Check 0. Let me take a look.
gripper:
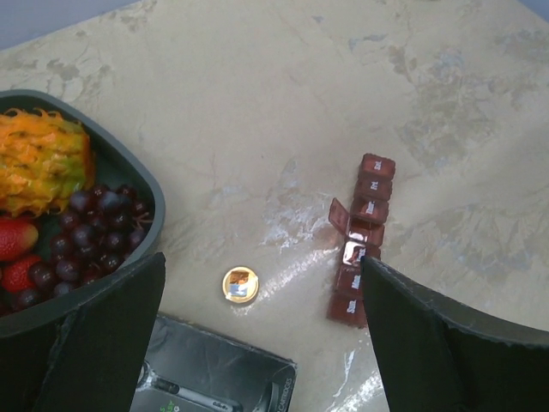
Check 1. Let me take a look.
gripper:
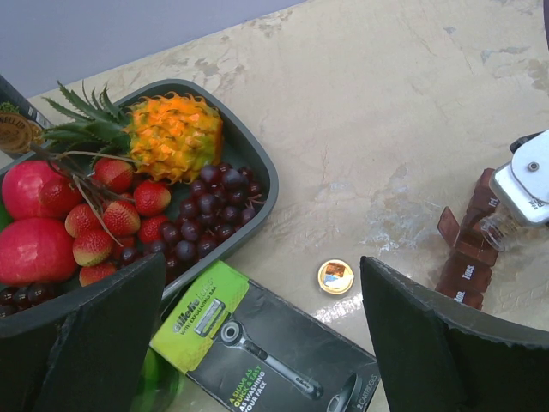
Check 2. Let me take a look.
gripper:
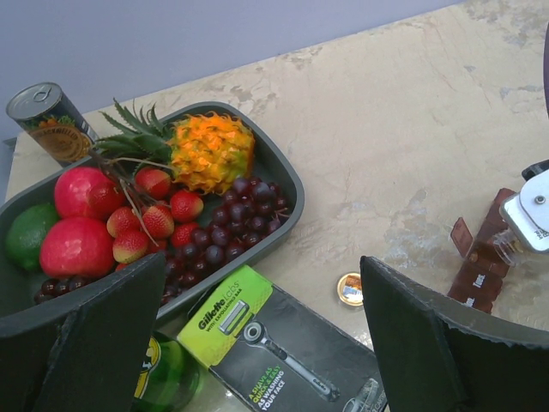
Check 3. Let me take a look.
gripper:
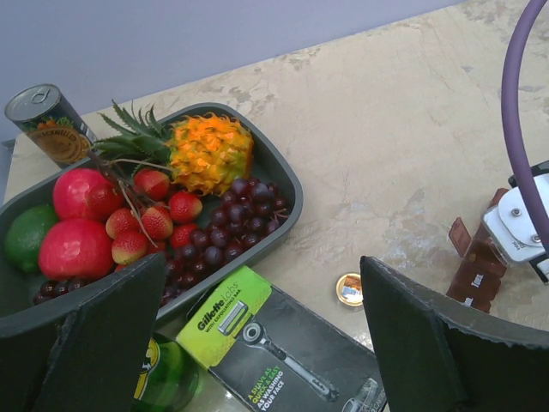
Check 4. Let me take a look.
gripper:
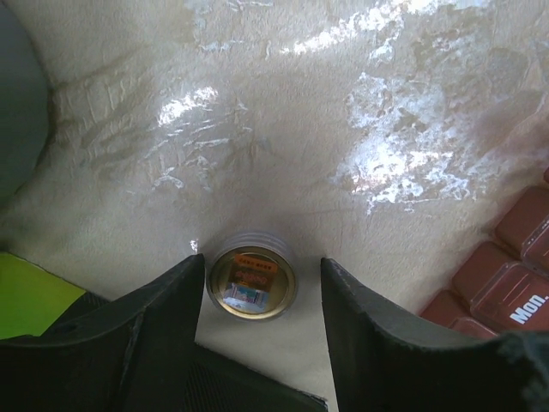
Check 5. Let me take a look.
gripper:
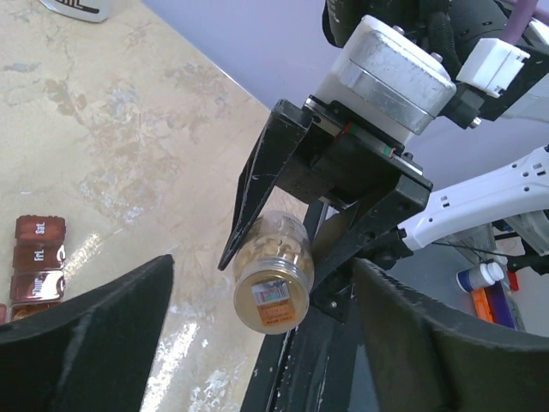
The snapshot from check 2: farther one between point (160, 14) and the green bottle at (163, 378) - point (160, 14)
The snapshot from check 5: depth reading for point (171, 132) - 50.6 centimeters
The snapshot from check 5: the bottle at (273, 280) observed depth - 17.2 centimeters
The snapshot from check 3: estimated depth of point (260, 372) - 29.1 centimeters
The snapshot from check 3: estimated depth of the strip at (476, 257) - 35.2 centimeters
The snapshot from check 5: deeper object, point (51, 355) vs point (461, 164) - point (461, 164)
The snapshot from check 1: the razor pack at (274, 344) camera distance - 28.4 centimeters
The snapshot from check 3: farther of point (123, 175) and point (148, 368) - point (123, 175)
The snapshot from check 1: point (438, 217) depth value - 37.6 centimeters
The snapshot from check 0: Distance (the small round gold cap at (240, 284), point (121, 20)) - 43.8 centimeters
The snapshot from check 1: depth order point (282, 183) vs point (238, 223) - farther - point (282, 183)
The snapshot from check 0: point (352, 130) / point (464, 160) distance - 15.1 centimeters
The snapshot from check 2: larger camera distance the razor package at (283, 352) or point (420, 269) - point (420, 269)
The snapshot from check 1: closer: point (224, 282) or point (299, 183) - point (224, 282)
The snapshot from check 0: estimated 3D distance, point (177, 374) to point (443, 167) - 38.3 centimeters
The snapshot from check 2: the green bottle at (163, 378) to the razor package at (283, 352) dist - 10.2 centimeters
